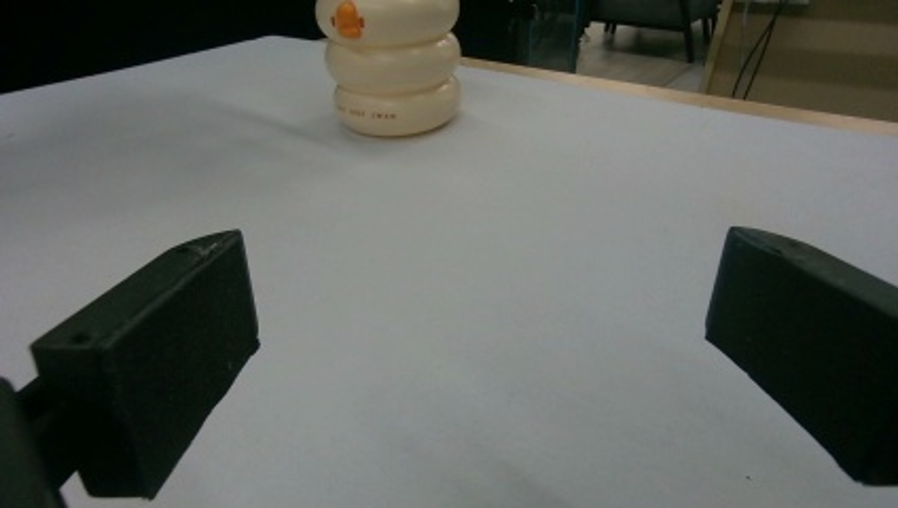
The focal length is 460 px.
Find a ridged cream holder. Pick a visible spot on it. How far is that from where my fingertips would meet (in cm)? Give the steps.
Where the fingertips would meet: pixel (484, 280), depth ~ 11.2 cm
Ridged cream holder: pixel (394, 51), depth ~ 31.4 cm
Forward = object depth - fingertip depth = 31.4 - 11.2 = 20.2 cm
Right of the fingertips ~ -4.5 cm
Down from the fingertips ~ -14.5 cm
Total distance = sqrt(forward**2 + right**2 + down**2) = sqrt(20.2**2 + (-4.5)**2 + (-14.5)**2) = 25.3 cm
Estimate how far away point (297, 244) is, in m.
0.243
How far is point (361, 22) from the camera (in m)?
0.296
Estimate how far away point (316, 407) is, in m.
0.162
